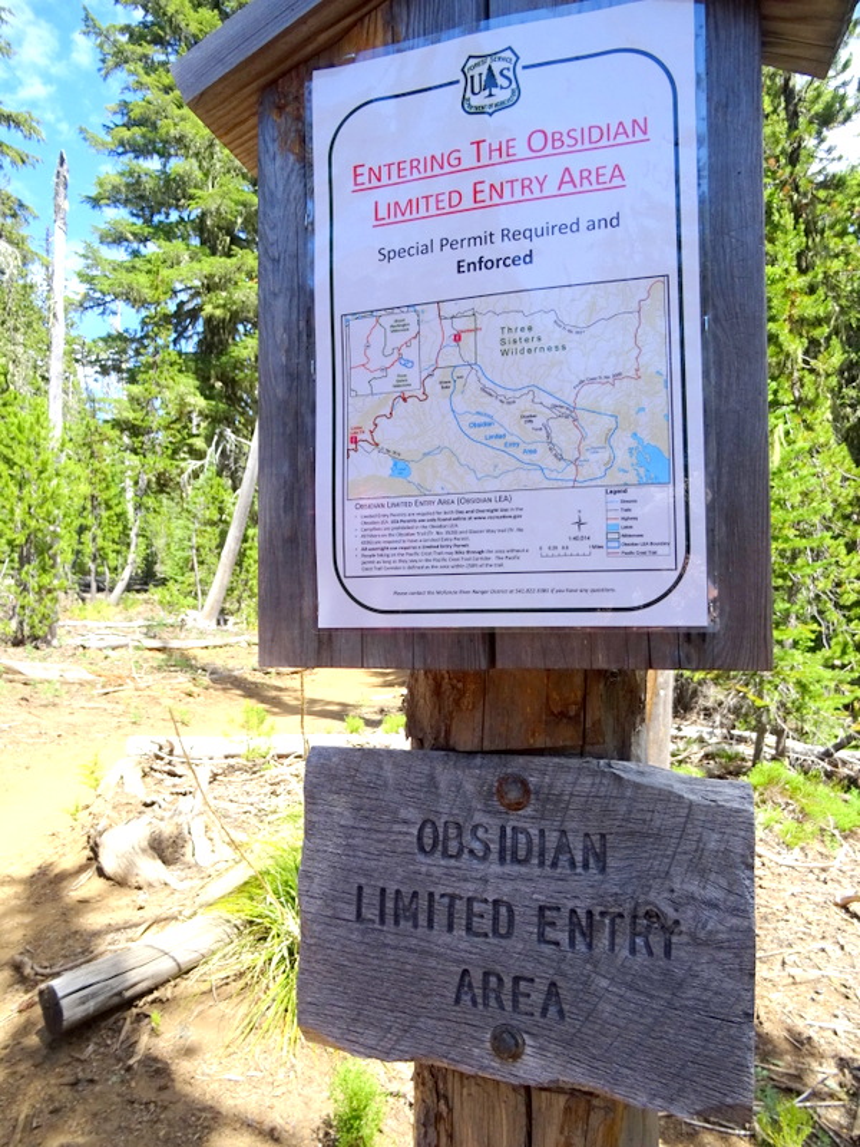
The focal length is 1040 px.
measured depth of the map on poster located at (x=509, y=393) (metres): 0.771
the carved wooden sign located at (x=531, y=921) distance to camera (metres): 0.780
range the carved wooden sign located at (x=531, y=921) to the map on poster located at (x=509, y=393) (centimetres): 39.3
